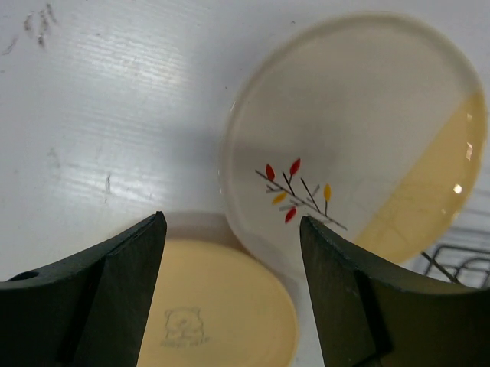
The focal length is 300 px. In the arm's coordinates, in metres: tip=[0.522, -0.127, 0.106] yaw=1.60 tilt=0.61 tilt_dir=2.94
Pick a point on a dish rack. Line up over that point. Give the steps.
Dish rack: at (458, 259)
Going straight down, the gripper lands at: (220, 179)
Error right in the image ≈ 0.222 m
Error up in the image ≈ -0.086 m
Image right, in the arm's axes = (cos(yaw), sin(yaw)) = (cos(1.60), sin(1.60)) = (-0.029, 1.000)
Image up, in the arm's axes = (-sin(yaw), cos(yaw)) = (-1.000, -0.029)
Move = error right × image right + error up × image up = 0.222 × (-0.029, 1.000) + (-0.086) × (-1.000, -0.029) = (0.080, 0.224) m
Goal = tip + move = (0.522, -0.127) + (0.080, 0.224) = (0.602, 0.097) m
Length of the move = √(0.080² + 0.224²) = 0.238 m
Lined up before moving (within 0.02 m)? 0.238 ≥ 0.02, so no
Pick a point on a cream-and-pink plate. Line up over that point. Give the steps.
Cream-and-pink plate: at (356, 133)
Going straight down, the gripper lands at: (220, 179)
Error right in the image ≈ 0.103 m
Error up in the image ≈ 0.033 m
Image right, in the arm's axes = (cos(yaw), sin(yaw)) = (cos(1.60), sin(1.60)) = (-0.029, 1.000)
Image up, in the arm's axes = (-sin(yaw), cos(yaw)) = (-1.000, -0.029)
Move = error right × image right + error up × image up = 0.103 × (-0.029, 1.000) + 0.033 × (-1.000, -0.029) = (-0.036, 0.102) m
Goal = tip + move = (0.522, -0.127) + (-0.036, 0.102) = (0.486, -0.025) m
Length of the move = √((-0.036)² + 0.102²) = 0.108 m
Lined up before moving (within 0.02 m)? 0.108 ≥ 0.02, so no
